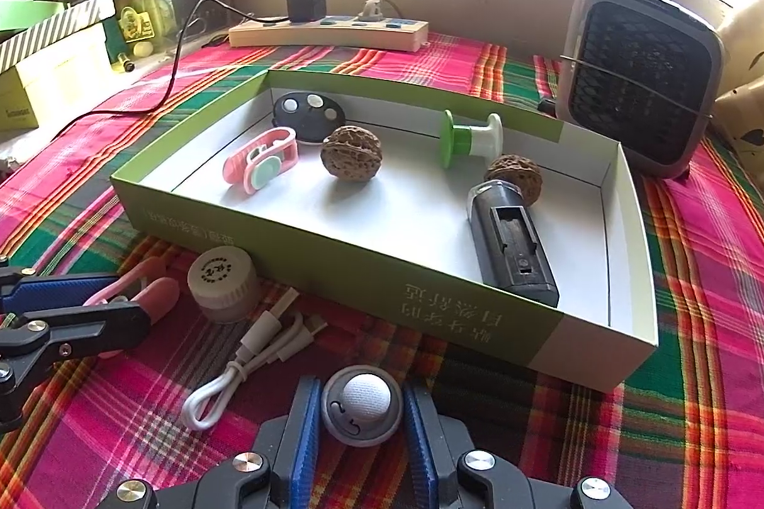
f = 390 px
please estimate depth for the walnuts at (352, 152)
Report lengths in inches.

The depth is 7.2 in.

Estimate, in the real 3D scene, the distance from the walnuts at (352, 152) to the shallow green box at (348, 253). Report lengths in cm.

It's about 8.2 cm.

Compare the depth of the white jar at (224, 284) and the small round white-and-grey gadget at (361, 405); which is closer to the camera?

That's the small round white-and-grey gadget.

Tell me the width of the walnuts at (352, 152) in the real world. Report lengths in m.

Best guess: 0.031 m.

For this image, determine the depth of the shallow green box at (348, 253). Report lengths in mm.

Estimated at 124 mm.

